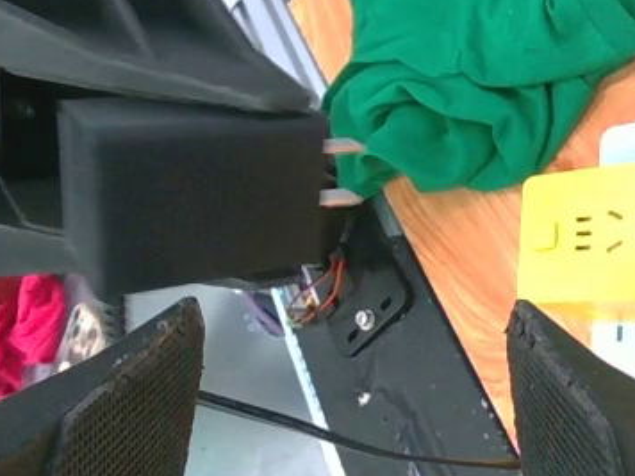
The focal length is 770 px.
In this photo, does pixel column 553, row 40 lie less than 90 cm from the point the shot was taken from? Answer yes or no.
yes
In this image, which is closer: pixel column 241, row 93 or pixel column 272, row 20?
pixel column 241, row 93
Which is at less depth: pixel column 138, row 455 or pixel column 27, row 147?
pixel column 138, row 455
